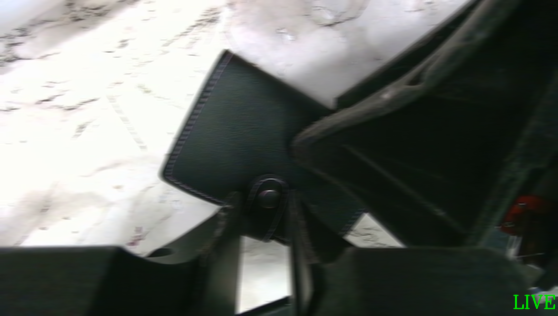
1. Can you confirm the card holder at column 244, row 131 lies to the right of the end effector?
No.
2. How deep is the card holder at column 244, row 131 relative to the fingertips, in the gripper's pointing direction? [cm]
Around 2.1 centimetres.
